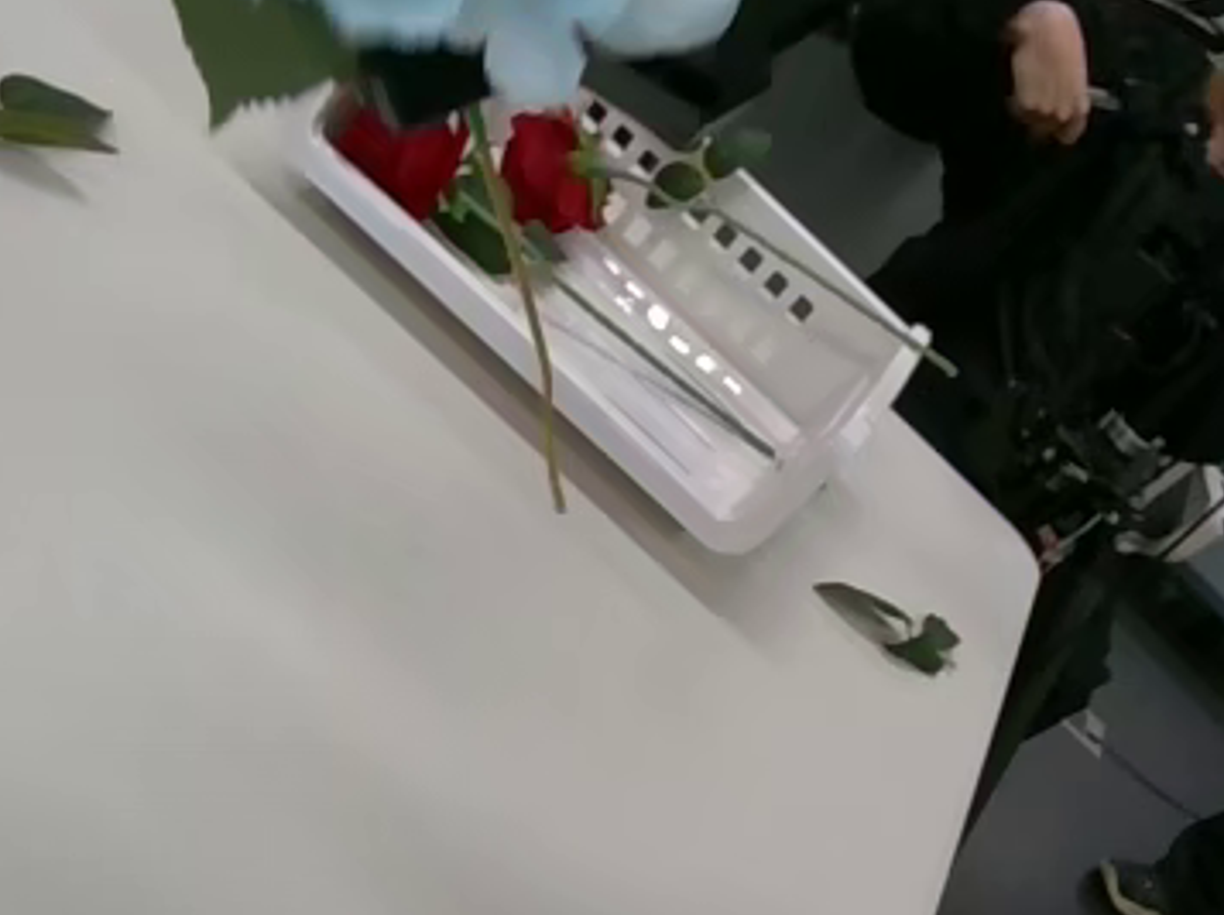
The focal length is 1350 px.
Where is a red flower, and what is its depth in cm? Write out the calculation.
Location: (416, 173)
Endpoints: (340, 152), (455, 174)
Size in pixels = √((455 - 340)² + (174 - 152)²) = 117 px
True size ≈ 6.7 cm
Depth = focal length × true size / size in pixels = 1350 × 6.7 / 117 = 77.3 cm
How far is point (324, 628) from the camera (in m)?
0.574
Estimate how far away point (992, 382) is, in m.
1.191
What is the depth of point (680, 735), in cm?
68.3
